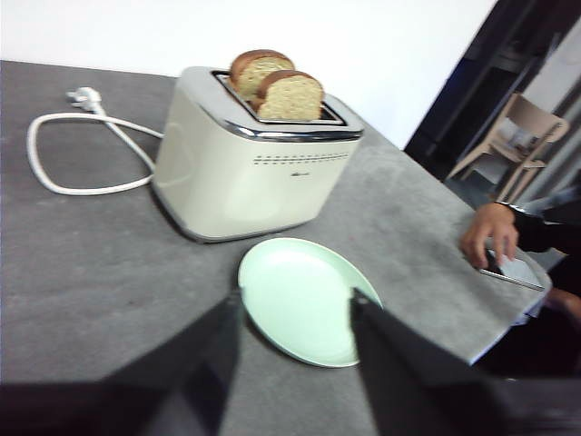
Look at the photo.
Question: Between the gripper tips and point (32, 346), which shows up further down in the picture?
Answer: point (32, 346)

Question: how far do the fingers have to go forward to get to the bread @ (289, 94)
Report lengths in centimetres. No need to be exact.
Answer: 40 centimetres

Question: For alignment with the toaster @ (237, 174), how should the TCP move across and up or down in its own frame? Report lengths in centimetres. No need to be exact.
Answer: 7 centimetres to the left, 4 centimetres down

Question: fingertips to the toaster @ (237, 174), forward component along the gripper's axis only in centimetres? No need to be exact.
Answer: 34 centimetres

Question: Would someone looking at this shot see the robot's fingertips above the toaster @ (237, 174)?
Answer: no

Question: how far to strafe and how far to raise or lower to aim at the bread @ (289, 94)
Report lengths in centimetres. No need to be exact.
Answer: 1 centimetre to the left; 4 centimetres up

